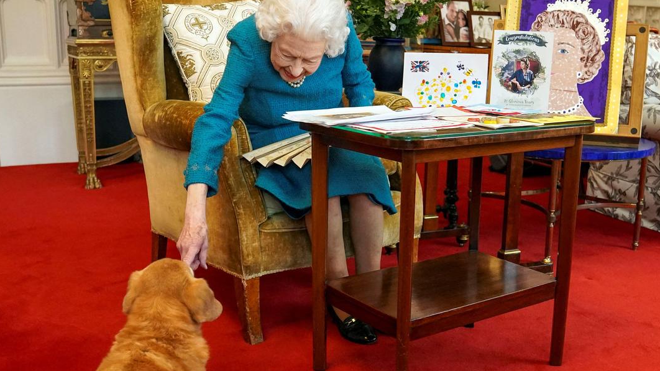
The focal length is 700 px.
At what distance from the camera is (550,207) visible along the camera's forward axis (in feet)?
9.46

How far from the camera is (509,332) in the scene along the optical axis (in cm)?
232

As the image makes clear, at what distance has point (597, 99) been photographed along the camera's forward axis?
3015 millimetres

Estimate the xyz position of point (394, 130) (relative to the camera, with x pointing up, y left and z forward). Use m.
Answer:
(0.13, -0.15, 1.64)

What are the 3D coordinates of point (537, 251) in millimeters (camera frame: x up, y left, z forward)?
(-308, -960, 3241)

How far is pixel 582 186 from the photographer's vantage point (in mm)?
3687

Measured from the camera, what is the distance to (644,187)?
327cm

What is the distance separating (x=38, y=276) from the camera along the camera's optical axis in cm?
276

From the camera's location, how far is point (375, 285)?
196 cm

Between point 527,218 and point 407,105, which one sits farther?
point 527,218

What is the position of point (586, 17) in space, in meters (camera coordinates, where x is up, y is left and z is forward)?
(0.71, -1.08, 2.95)

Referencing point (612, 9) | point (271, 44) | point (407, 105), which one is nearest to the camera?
point (271, 44)

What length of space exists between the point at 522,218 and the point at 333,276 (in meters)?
1.92

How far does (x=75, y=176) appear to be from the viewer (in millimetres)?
4523

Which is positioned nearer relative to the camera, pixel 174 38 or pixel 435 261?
pixel 435 261

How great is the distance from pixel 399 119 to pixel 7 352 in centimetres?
136

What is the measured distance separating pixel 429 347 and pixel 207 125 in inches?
38.5

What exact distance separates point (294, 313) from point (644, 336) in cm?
117

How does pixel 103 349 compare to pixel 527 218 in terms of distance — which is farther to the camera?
pixel 527 218

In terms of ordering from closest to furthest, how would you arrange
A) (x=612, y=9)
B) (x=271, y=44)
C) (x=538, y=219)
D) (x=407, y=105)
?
(x=271, y=44) < (x=407, y=105) < (x=612, y=9) < (x=538, y=219)

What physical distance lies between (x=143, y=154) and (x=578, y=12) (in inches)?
74.4

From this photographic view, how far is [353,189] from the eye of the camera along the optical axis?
209 cm

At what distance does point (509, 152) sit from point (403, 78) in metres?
0.97
